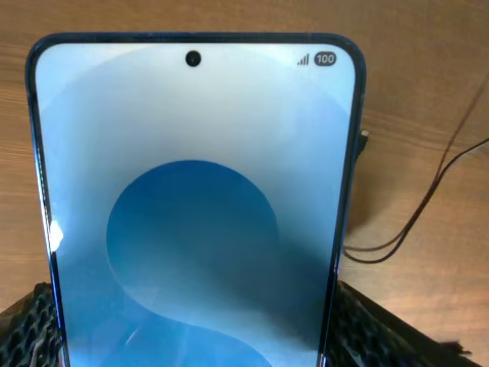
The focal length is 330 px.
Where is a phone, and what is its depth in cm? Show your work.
Position in the image: (197, 123)
Edge pixels: (41, 200), (347, 200)
Size in the image = 347 − 41 = 306 px
Physical size ≈ 7.5 cm
Depth = focal length × physical size ÷ size in the image = 330 × 7.5 ÷ 306 = 8.1 cm
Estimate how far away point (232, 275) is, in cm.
8.6
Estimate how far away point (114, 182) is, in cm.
8.0
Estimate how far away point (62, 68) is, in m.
0.07
